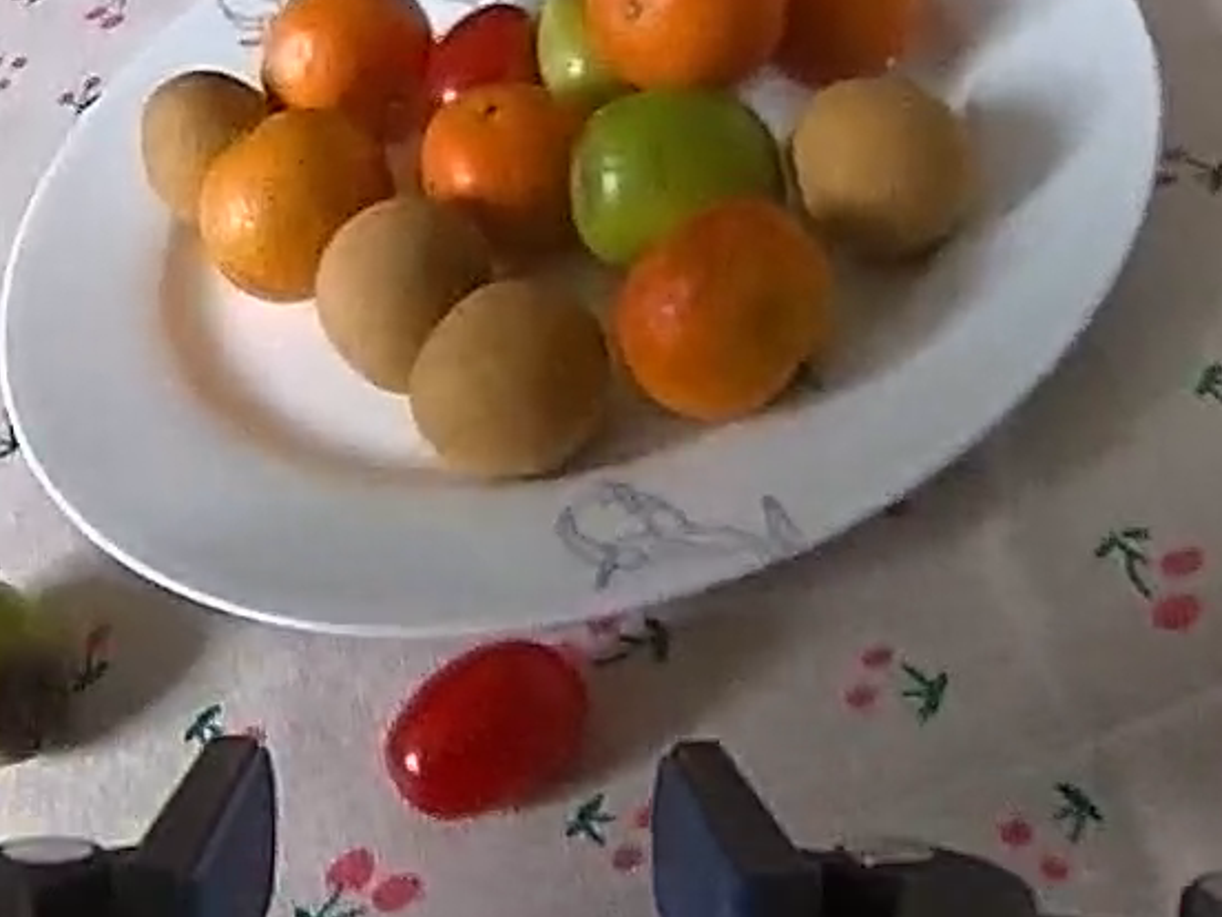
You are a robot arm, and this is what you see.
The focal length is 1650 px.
1. How far is the red fruit located at (490, 725) from me, looking through this camera? Round it.
approx. 21cm
2. Estimate the distance between the camera and the white plate. Round it.
approx. 27cm
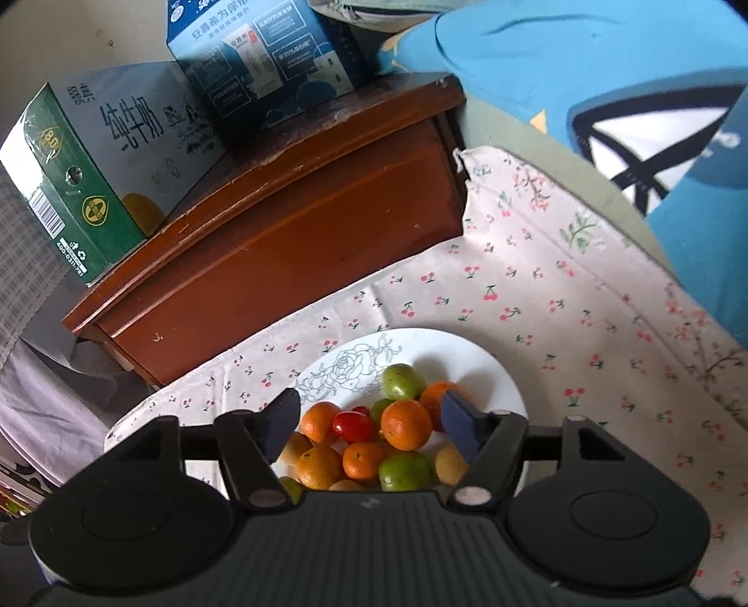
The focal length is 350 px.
3. How far is the white plate from me, looking through this camera? Round it.
approx. 29cm
4. Estimate the distance between the camera and the red fruit located at (351, 427). Round it.
approx. 22cm
